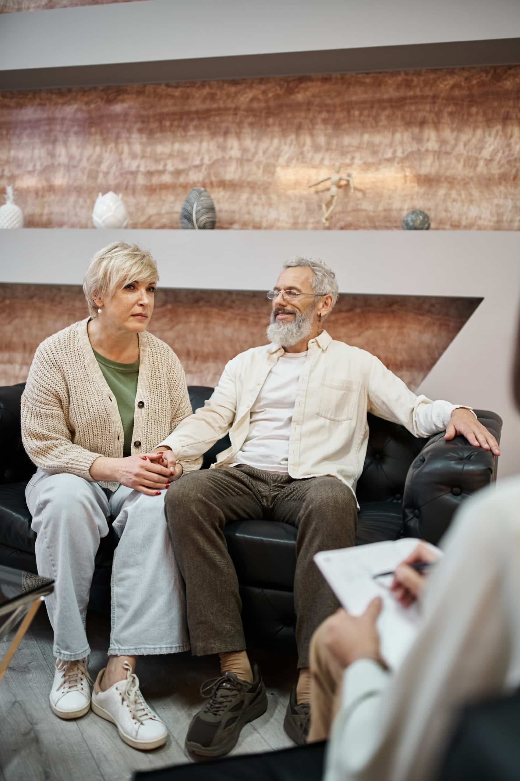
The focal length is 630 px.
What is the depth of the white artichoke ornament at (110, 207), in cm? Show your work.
Edges: (110, 191), (110, 228)
True size ≈ 19.5 cm
Size in the image = 228 - 191 = 37 px
Depth = focal length * true size / size in the image = 630 * 19.5 / 37 = 332.0 cm
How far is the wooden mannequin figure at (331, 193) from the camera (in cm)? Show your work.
Edges: (338, 166), (325, 227)
True size ≈ 30.7 cm
Size in the image = sqrt((338 - 325)^2 + (227 - 166)^2) = 62 px
Depth = focal length * true size / size in the image = 630 * 30.7 / 62 = 312.0 cm
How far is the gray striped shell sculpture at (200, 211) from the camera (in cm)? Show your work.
Edges: (198, 187), (198, 229)
True size ≈ 20.9 cm
Size in the image = 229 - 187 = 42 px
Depth = focal length * true size / size in the image = 630 * 20.9 / 42 = 313.5 cm
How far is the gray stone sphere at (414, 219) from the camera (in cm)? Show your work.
Edges: (402, 220), (430, 220)
True size ≈ 12.9 cm
Size in the image = 430 - 402 = 28 px
Depth = focal length * true size / size in the image = 630 * 12.9 / 28 = 290.2 cm
